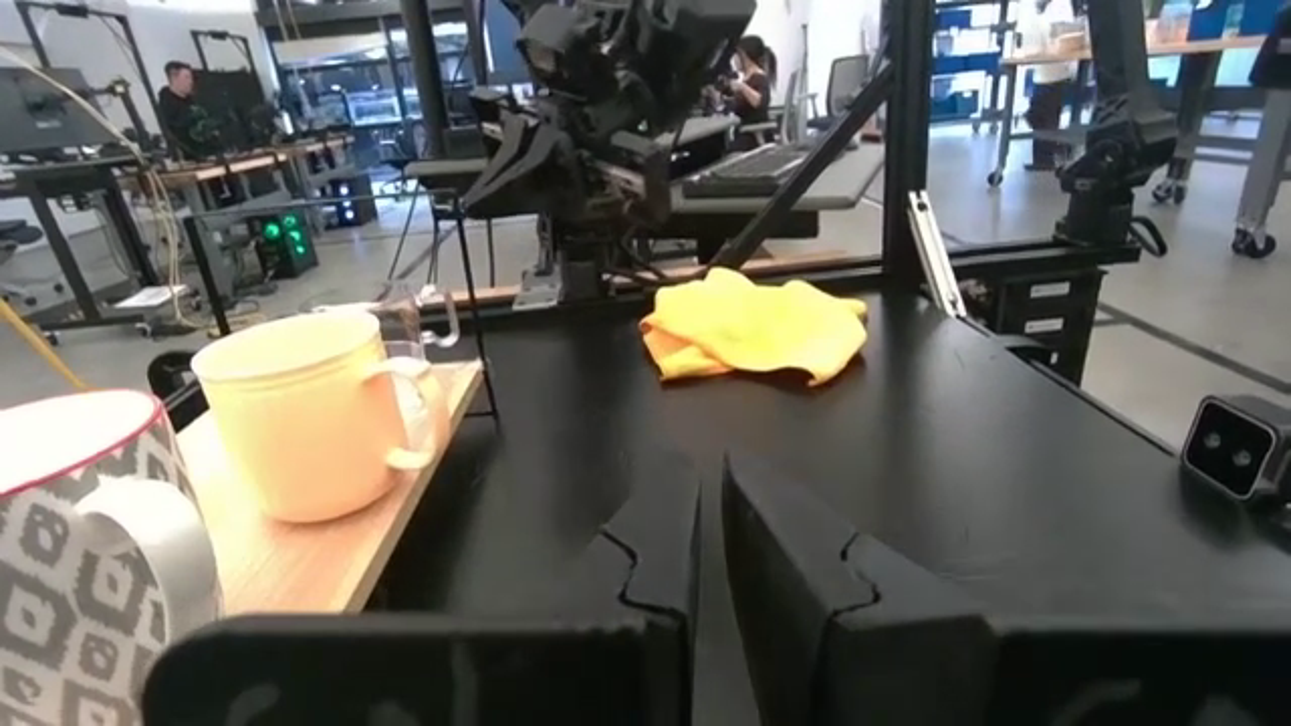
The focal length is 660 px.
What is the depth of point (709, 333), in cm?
55.7
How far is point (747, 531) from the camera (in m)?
0.085
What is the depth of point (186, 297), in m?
3.498
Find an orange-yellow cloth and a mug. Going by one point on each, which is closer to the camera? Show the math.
Orange-yellow cloth: pixel (723, 325), depth ~ 55.9 cm
Mug: pixel (297, 374), depth ~ 29.0 cm
Comparison: 29.0 < 55.9
Answer: mug
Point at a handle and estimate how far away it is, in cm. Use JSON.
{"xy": [142, 515], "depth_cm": 18.5}
